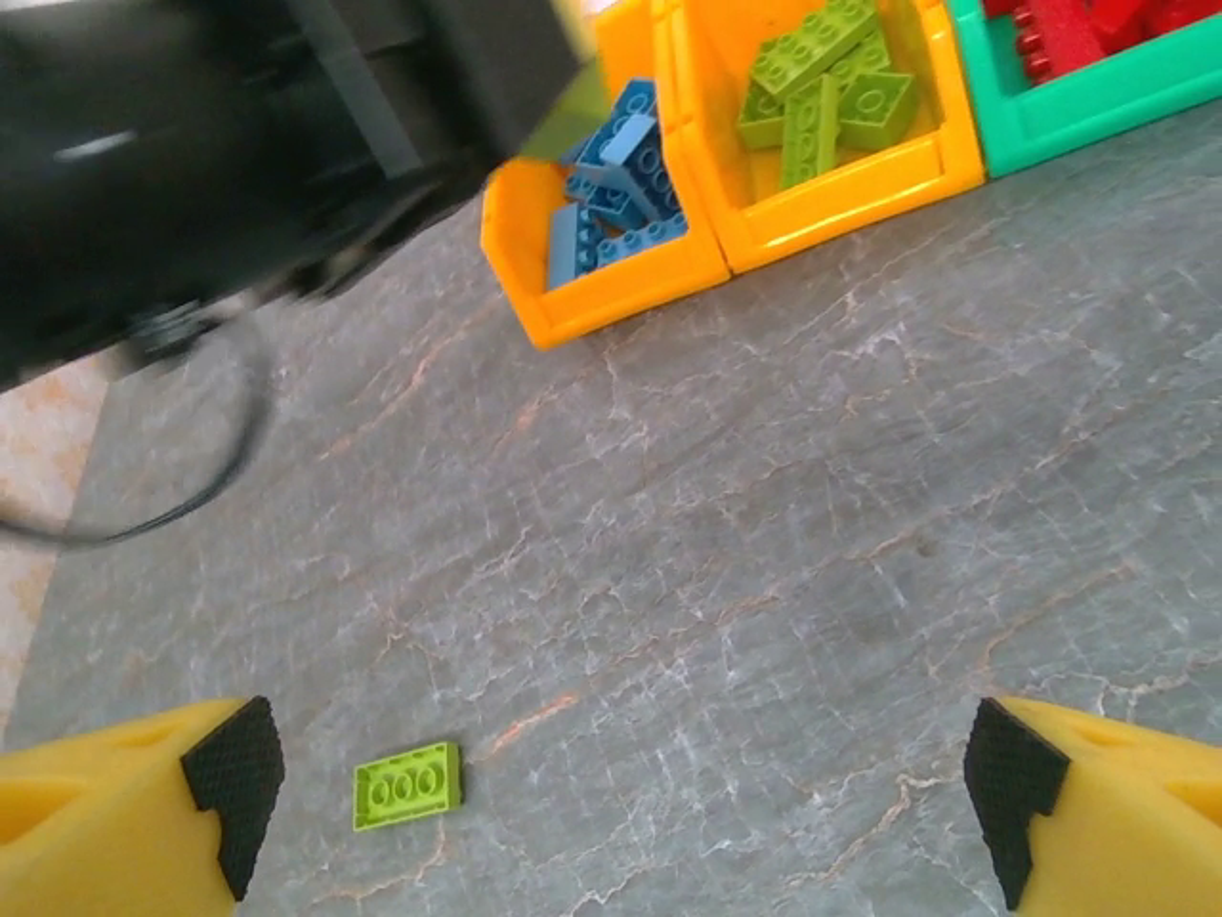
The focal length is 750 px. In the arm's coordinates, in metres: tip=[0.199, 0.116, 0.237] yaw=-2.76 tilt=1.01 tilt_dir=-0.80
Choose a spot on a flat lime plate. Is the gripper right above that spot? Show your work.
Flat lime plate: pixel (407, 786)
Going straight down, the gripper lands at: (942, 779)
Gap right in the picture ≈ -0.260 m
Gap up in the picture ≈ 0.000 m
Picture right, in the arm's axes = (cos(yaw), sin(yaw)) = (cos(-2.76), sin(-2.76)) = (-0.928, -0.372)
Picture up, in the arm's axes = (-sin(yaw), cos(yaw)) = (0.372, -0.928)
Move = gap right × picture right + gap up × picture up = -0.260 × (-0.928, -0.372) + 0.000 × (0.372, -0.928) = (0.241, 0.097) m
New position = tip + move = (0.199, 0.116) + (0.241, 0.097) = (0.440, 0.213) m
Distance to move = √(0.241² + 0.097²) = 0.260 m
Lined up (within 0.02 m)? 0.260 ≥ 0.02, so no
